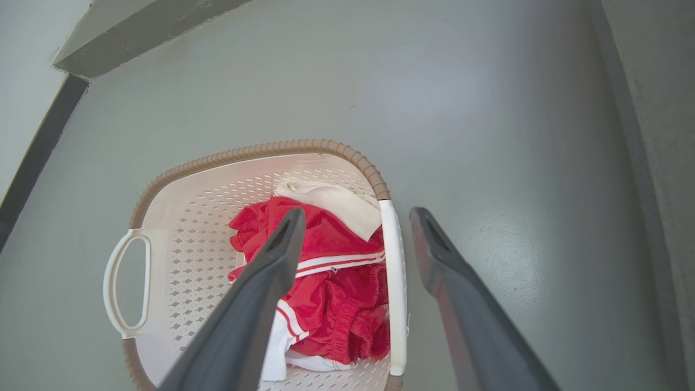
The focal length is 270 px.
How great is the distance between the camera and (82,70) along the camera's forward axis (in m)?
0.609

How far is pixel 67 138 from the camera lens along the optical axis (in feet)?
2.101

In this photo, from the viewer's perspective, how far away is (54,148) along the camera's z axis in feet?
2.183

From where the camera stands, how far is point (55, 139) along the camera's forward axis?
662mm

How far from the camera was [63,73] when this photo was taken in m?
0.594

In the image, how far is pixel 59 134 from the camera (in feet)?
2.175

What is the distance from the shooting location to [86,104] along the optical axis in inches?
24.97

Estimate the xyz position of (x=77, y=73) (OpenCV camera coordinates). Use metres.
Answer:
(-0.668, -0.298, 0.615)

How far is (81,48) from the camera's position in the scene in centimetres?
54.8

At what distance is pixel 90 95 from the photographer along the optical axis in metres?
0.634
